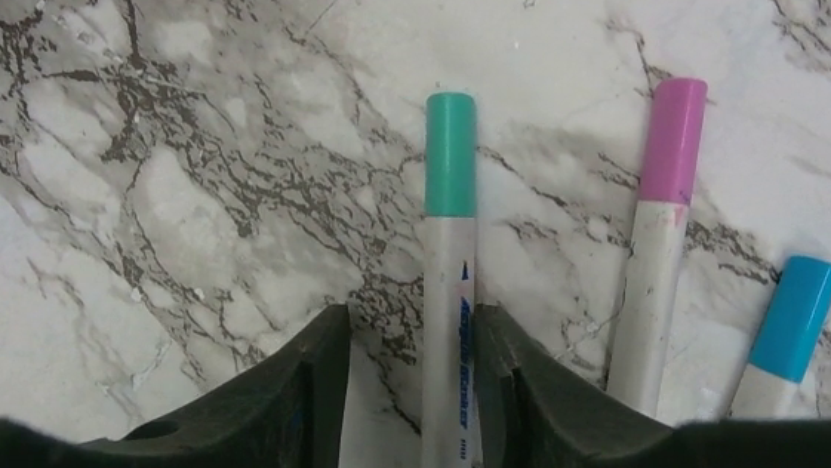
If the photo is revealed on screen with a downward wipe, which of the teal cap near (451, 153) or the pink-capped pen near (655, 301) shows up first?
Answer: the teal cap
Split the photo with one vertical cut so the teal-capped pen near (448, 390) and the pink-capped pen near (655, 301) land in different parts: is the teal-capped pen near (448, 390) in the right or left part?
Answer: left
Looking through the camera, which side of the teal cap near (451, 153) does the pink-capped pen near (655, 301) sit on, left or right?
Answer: right
